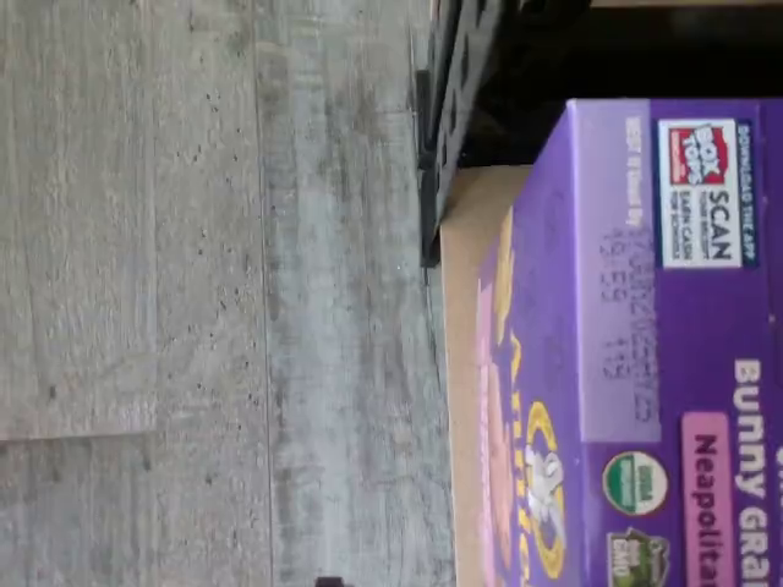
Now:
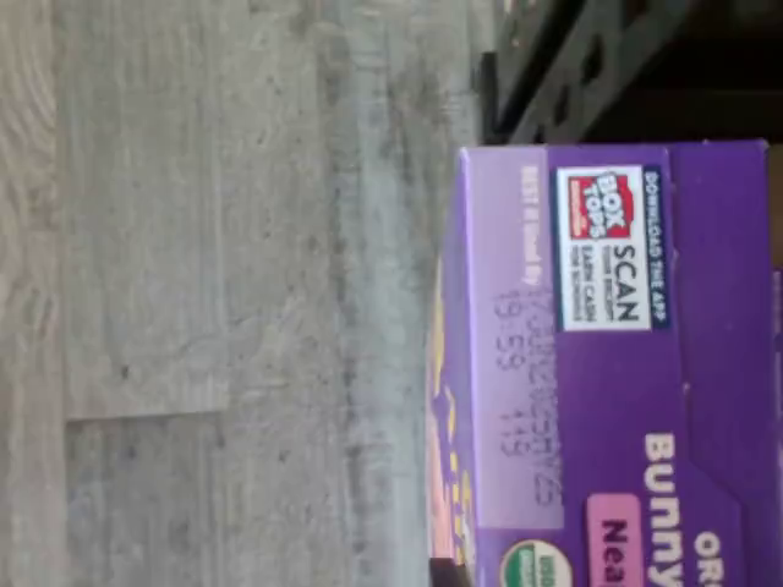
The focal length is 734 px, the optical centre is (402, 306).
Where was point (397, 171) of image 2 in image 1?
[333, 188]
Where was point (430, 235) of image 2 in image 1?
[366, 253]
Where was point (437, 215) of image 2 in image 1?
[374, 233]
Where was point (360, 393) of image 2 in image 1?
[292, 413]
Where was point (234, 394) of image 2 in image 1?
[161, 415]
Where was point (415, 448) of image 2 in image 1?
[348, 471]
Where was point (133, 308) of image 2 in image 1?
[62, 326]
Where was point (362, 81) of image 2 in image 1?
[300, 98]
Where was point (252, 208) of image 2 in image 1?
[186, 225]
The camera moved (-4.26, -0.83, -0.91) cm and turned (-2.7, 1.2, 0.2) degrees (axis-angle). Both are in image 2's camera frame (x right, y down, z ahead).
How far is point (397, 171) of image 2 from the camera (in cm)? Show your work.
In image 1: (333, 188)
Lens distortion: small
Without the rotation = (333, 188) rotated by (2.7, -1.2, -0.2) degrees = (316, 152)
Shift in x = 316 − 397 = -81 px
Pixels from centre = 316 − 402 = -86 px
Depth = (focal length × move right − pixels from centre × move ahead) / shift = (734 × (-4.26) − (-86) × (-0.91)) / (-81) = (-3126.84 − 78.26) / (-81) = -3205.1 / (-81) = 39.6 cm
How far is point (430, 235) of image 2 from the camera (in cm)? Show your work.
In image 1: (366, 253)
Lens distortion: small
Without the rotation = (366, 253) rotated by (2.7, -1.2, -0.2) degrees = (350, 218)
Shift in x = 350 − 430 = -80 px
Pixels from centre = 350 − 402 = -52 px
Depth = (focal length × move right − pixels from centre × move ahead) / shift = (734 × (-4.26) − (-52) × (-0.91)) / (-80) = (-3126.84 − 47.32) / (-80) = -3174.16 / (-80) = 39.7 cm
